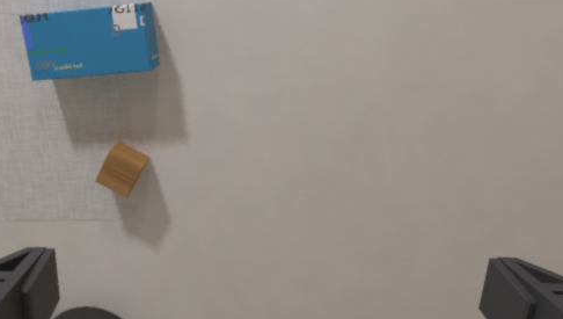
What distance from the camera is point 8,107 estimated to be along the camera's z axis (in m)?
0.359

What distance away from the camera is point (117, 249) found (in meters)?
0.404

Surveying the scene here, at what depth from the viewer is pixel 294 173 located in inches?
15.29

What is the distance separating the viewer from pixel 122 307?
0.422 m

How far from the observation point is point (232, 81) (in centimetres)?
36.2

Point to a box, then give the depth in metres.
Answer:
(90,42), 0.316 metres

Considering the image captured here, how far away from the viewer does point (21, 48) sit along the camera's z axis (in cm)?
34.5

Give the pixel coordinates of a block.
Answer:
(122, 168)

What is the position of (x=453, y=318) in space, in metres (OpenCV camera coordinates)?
(0.140, 0.130, 0.437)

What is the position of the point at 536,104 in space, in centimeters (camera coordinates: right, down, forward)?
(18.4, -4.1, 37.9)

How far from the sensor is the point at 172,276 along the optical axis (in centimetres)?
41.4

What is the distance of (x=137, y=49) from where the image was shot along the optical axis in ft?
1.046
